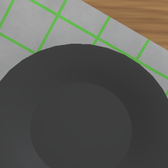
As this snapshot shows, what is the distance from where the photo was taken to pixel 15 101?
253mm

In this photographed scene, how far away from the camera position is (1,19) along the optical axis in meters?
0.249

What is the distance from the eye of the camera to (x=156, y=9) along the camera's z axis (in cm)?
23.8

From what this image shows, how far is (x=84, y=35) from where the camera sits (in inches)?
9.74

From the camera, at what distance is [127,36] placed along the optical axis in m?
0.245

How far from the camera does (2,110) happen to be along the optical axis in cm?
25.3
